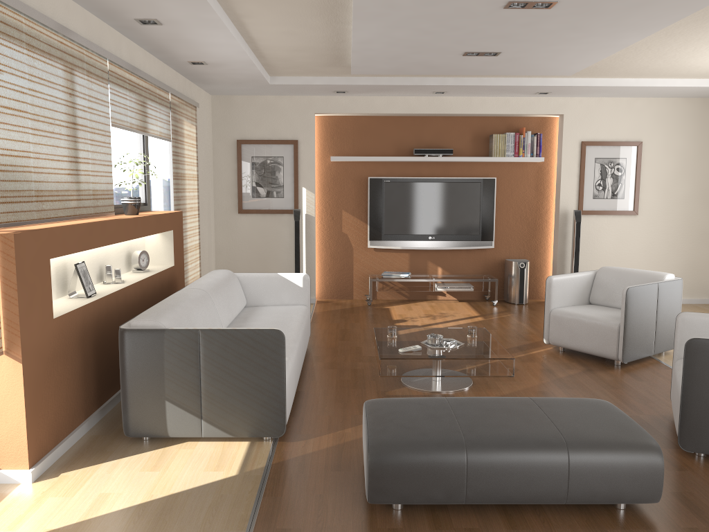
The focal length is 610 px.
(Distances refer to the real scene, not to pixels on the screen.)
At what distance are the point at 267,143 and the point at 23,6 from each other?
14.4 ft

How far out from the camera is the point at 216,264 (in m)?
7.57

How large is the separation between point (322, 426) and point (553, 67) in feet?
12.8

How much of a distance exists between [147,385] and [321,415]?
43.0 inches

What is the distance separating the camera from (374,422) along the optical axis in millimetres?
2844

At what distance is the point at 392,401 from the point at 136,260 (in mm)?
2755

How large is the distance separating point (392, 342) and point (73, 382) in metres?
2.13

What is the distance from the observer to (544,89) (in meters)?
6.77

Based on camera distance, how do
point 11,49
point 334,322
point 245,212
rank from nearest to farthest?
point 11,49 < point 334,322 < point 245,212

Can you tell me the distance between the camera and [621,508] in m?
2.73

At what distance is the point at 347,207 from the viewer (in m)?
7.75

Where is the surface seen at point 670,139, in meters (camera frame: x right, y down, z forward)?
(3.83, -1.53, 7.44)

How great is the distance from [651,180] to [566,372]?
385 centimetres

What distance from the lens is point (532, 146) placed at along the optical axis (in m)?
7.52

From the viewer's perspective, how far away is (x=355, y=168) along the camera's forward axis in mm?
7689

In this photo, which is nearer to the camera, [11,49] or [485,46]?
[11,49]

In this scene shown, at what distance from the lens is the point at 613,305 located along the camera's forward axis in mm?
5463

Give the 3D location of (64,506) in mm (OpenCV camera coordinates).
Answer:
(-1294, 1072, 2736)

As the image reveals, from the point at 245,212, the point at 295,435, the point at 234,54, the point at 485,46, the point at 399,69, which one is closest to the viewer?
the point at 295,435

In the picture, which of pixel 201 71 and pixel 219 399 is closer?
pixel 219 399

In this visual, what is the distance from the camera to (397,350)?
4.25 metres

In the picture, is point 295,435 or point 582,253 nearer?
point 295,435

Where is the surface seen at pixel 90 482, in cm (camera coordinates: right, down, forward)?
(-127, 104, 296)
